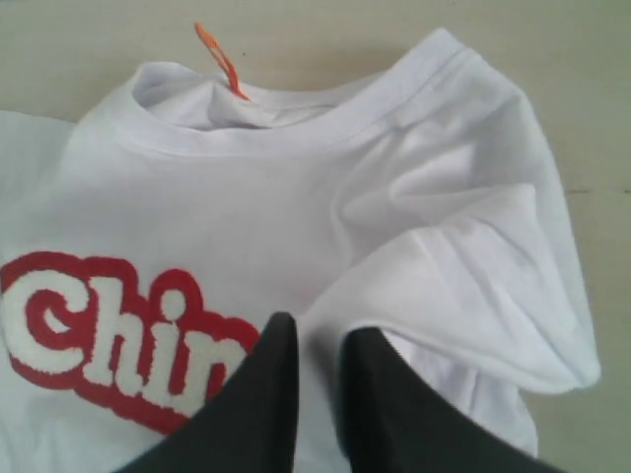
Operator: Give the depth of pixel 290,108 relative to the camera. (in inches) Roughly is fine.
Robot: approx. 10 in
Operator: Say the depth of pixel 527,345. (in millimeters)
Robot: approx. 172 mm
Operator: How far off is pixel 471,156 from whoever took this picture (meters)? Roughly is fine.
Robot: approx. 0.21 m
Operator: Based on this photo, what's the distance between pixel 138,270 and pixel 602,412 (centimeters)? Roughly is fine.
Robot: approx. 24 cm
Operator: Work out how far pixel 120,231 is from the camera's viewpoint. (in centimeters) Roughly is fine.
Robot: approx. 29 cm
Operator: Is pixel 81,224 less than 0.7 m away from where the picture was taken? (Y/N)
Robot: Y
